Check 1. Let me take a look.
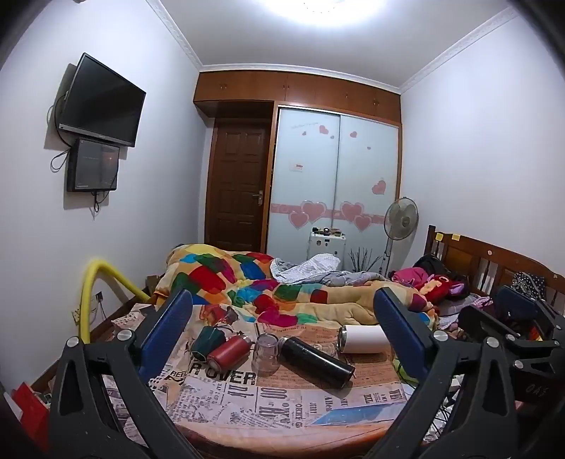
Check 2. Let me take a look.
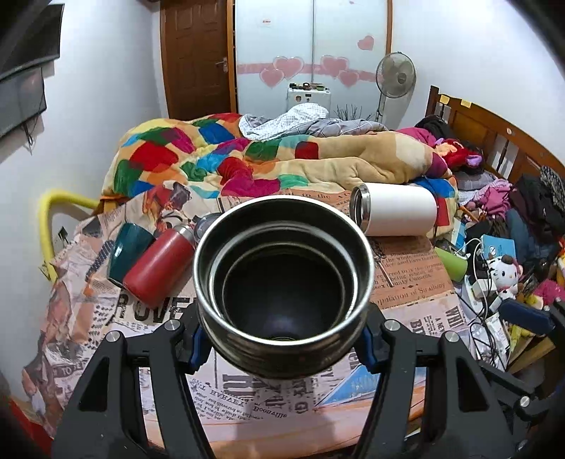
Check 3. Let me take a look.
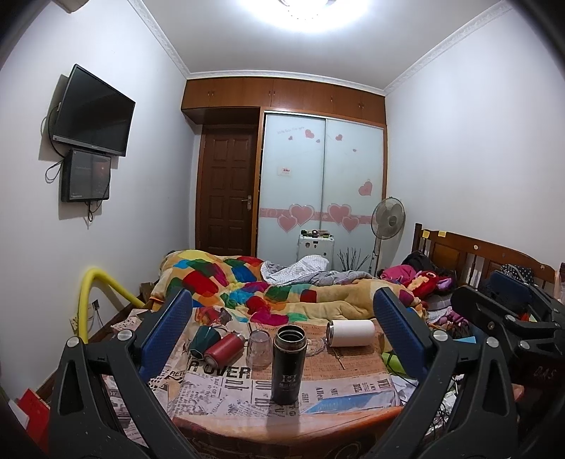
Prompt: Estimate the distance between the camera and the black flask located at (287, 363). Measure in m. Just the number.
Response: 0.34

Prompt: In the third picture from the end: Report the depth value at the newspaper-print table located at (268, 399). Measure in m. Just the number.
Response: 0.37

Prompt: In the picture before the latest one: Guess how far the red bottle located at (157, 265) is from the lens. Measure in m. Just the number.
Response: 0.25

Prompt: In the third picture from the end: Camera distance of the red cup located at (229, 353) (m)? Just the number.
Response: 0.46

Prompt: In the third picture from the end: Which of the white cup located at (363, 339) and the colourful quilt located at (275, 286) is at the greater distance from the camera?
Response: colourful quilt

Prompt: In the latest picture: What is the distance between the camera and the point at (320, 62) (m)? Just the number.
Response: 1.86

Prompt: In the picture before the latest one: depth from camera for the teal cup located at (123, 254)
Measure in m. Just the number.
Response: 0.25

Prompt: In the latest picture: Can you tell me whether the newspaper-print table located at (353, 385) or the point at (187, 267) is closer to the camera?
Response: newspaper-print table located at (353, 385)

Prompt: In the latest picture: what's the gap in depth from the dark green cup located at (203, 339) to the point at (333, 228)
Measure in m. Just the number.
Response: 2.01

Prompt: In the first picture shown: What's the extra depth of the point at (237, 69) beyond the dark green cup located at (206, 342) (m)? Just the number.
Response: 1.64

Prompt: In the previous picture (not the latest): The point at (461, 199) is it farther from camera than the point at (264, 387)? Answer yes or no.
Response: Yes

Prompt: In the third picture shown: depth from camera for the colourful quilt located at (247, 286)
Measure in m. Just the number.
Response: 1.18

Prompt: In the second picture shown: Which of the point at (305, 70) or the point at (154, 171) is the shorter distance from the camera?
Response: point at (154, 171)

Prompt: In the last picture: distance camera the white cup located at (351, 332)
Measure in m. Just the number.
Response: 0.55

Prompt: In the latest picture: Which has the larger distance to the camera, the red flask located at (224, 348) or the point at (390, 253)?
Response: point at (390, 253)

